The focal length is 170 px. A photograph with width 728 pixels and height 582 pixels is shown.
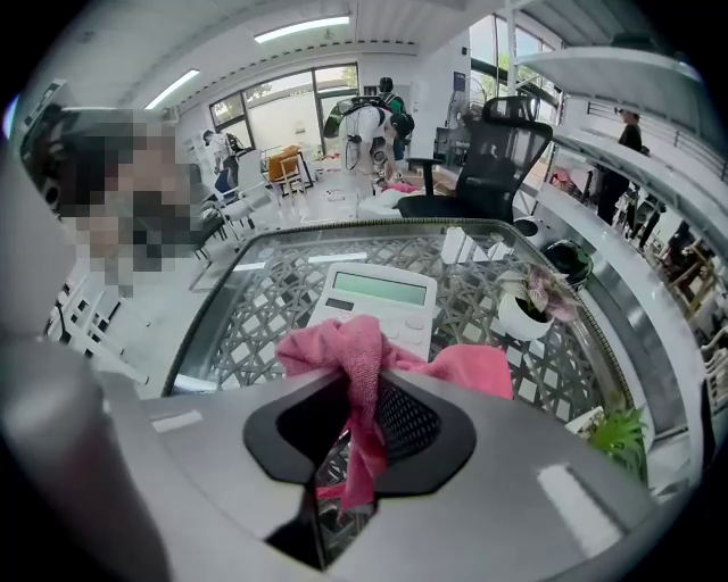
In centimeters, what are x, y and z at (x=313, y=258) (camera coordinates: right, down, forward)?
(-9.2, -4.5, 29.8)

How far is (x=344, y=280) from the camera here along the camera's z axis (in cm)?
18.4

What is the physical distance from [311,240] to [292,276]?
103mm

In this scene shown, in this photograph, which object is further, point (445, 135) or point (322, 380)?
point (445, 135)

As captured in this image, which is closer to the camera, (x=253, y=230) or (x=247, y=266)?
(x=247, y=266)

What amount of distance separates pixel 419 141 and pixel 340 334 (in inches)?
163.49

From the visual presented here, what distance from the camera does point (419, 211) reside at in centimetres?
87.0

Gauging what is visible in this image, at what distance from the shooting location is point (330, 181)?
3.105 meters

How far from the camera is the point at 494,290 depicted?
219 millimetres

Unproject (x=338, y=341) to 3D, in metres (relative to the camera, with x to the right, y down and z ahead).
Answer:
(-0.016, 0.036, 0.102)

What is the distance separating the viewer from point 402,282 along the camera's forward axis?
0.553 ft

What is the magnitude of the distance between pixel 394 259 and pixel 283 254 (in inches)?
8.23

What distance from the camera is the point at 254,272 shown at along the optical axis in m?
0.279

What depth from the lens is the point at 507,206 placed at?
2.134 ft

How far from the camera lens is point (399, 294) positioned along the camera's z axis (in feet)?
0.540

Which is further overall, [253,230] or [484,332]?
[253,230]

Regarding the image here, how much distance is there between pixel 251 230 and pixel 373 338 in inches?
89.57
